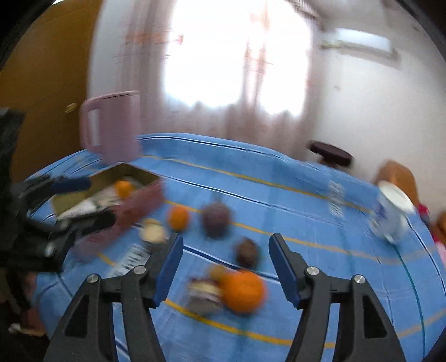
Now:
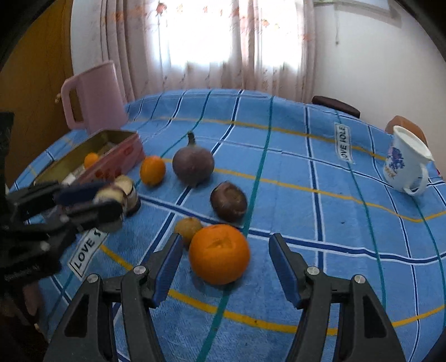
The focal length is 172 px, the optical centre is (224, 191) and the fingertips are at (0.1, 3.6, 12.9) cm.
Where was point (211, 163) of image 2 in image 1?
[229, 218]
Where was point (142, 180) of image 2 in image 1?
[170, 226]
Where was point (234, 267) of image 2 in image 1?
[252, 299]
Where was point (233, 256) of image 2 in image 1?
[252, 292]
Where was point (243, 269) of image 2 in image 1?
[259, 301]
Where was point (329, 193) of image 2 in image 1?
[321, 246]
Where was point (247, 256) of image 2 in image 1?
[261, 292]
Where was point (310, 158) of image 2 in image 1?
[307, 214]
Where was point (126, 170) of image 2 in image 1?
[149, 210]
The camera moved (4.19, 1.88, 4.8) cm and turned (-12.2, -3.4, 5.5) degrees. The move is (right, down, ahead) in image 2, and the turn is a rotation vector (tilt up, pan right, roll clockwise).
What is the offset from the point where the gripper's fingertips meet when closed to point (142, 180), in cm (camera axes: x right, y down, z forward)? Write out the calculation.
Match in image 1: (170, 226)
Lens distortion: too large to triangulate
Estimated depth ≈ 20.0 cm
Right of the camera ≈ -10.4 cm
Down from the camera ≈ -1.4 cm
Offset = (right, down, depth) - fingertips = (-10.4, -1.4, 20.0) - (0.1, 3.6, 12.9) = (-10.5, -5.0, 7.1) cm
If I closed now, would that point be between the fingertips? no
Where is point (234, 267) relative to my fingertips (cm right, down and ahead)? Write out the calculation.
Match in image 1: (252, 299)
Lens distortion: too large to triangulate
Estimated depth ≈ 11.0 cm
Right of the camera ≈ 0.6 cm
Down from the camera ≈ 5.2 cm
Offset = (right, down, depth) - fingertips = (0.6, 5.2, 11.0) - (0.1, 3.6, 12.9) = (0.5, 1.6, -1.9) cm
If I closed now, would that point be between the fingertips? maybe
